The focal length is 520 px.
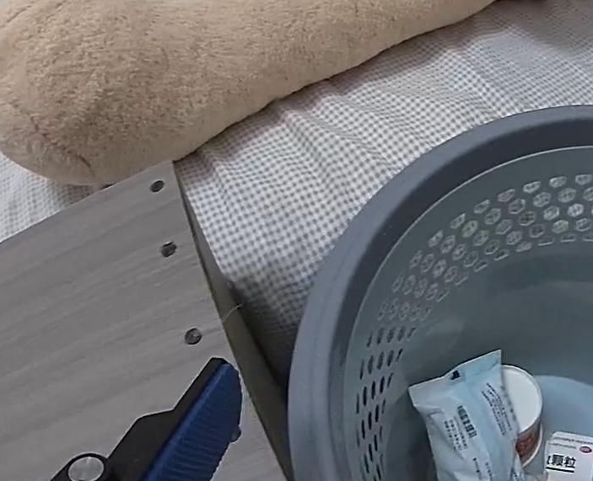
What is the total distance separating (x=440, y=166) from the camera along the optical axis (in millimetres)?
206

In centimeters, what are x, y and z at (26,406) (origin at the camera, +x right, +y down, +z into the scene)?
(-13.1, 7.5, 21.1)

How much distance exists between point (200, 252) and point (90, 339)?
0.226ft

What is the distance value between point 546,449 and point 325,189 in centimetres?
26.5

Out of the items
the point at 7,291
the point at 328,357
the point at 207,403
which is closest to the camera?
the point at 207,403

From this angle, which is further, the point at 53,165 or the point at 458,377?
the point at 53,165

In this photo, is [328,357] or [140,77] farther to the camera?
[140,77]

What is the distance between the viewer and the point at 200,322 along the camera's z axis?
220 millimetres

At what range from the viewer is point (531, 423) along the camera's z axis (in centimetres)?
29.9

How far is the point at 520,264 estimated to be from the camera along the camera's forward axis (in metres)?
0.277

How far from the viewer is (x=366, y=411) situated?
0.208m

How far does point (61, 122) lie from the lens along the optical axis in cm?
32.6

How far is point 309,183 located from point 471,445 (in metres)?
0.233

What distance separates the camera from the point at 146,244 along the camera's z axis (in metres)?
0.253

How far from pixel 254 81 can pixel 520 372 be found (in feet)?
0.998

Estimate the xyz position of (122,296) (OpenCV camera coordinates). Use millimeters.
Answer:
(-84, 26, 237)

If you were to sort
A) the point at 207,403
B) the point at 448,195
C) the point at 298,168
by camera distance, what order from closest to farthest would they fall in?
the point at 207,403 → the point at 448,195 → the point at 298,168

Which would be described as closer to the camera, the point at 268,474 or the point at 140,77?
the point at 268,474

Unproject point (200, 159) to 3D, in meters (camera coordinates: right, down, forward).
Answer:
(-0.085, -0.069, 0.442)

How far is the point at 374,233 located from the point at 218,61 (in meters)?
0.259

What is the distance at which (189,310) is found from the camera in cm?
22.5

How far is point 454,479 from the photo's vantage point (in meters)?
0.271

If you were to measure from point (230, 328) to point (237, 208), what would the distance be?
0.181 meters
